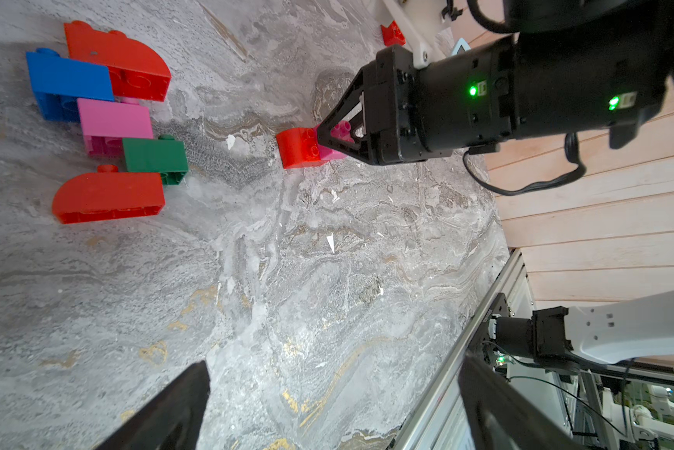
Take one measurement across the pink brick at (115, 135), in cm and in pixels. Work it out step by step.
True size ≈ 3.0 cm
Opposite edges: (115, 102), (115, 156)
Apparent size = 156 - 102 = 54 px
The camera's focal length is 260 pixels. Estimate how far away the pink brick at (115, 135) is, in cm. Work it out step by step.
Depth = focal length · true size / apparent size = 260 · 3.0 / 54 = 14.4 cm
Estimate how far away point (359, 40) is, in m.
0.362
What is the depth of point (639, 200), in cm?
52.7
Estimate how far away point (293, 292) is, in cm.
23.6
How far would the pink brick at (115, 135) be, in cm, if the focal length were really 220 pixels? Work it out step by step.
Depth = focal length · true size / apparent size = 220 · 3.0 / 54 = 12.2 cm
